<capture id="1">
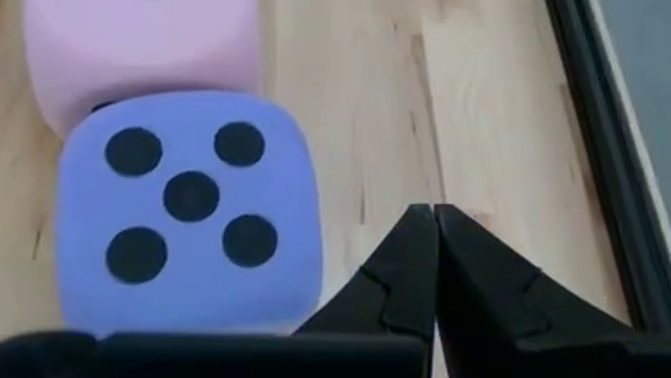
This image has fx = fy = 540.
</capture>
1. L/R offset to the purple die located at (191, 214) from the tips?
Left by 0.069 m
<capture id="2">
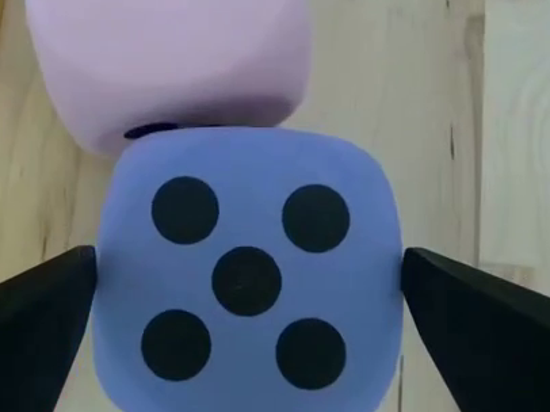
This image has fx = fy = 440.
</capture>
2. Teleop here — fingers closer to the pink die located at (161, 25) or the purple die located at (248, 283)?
The purple die
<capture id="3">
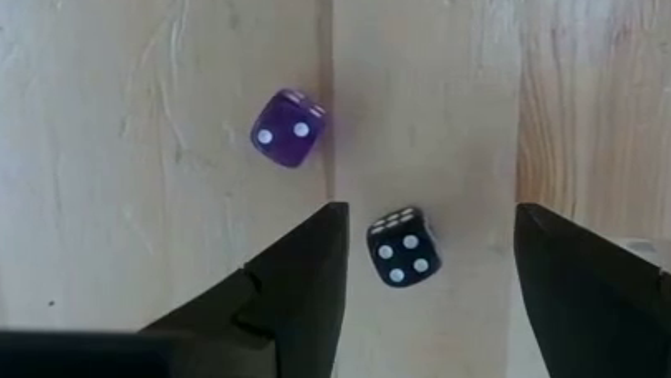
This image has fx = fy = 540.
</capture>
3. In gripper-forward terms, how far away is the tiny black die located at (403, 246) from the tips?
0.011 m
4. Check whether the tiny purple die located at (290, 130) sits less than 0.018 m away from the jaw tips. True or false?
False
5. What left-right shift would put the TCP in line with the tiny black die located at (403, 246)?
Left by 0.006 m
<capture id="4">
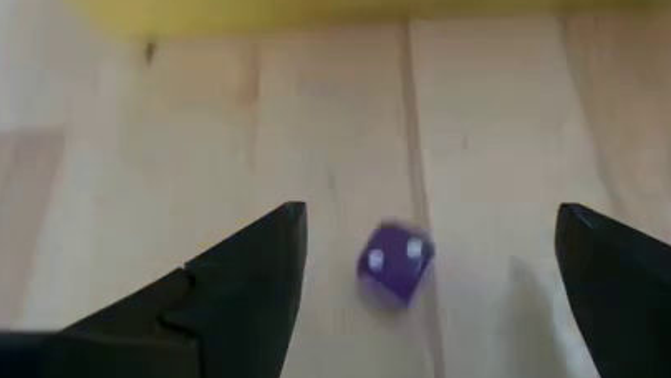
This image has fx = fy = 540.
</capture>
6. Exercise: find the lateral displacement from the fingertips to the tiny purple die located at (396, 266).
Left by 0.008 m
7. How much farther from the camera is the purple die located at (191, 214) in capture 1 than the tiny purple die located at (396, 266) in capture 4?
0.054 m
